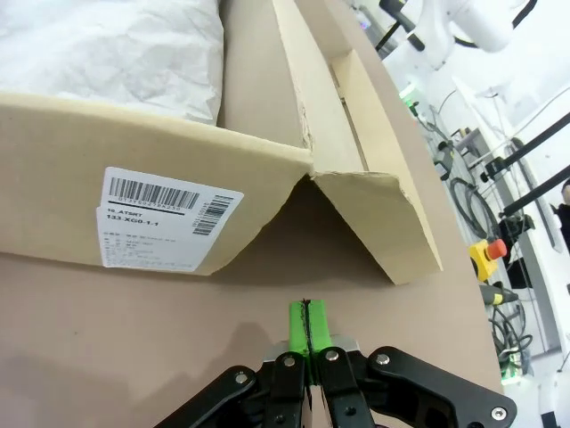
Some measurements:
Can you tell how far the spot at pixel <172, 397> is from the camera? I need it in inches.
5.9 in
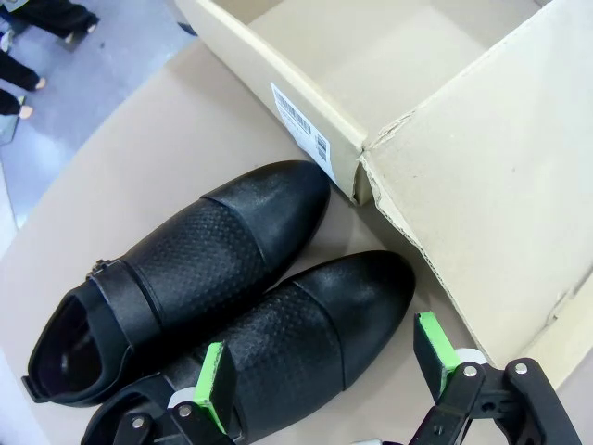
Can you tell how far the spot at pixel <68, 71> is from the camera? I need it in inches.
55.2 in
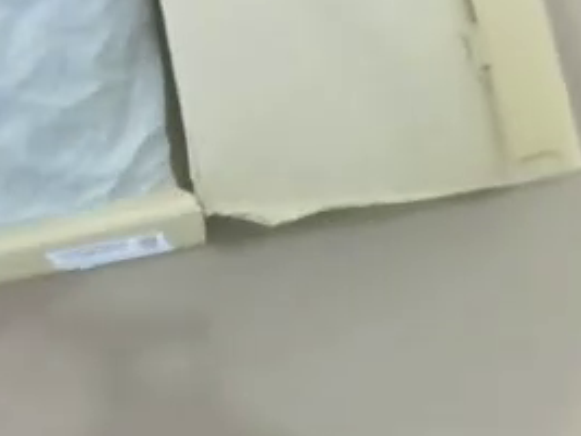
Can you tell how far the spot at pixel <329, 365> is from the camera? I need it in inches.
16.4 in
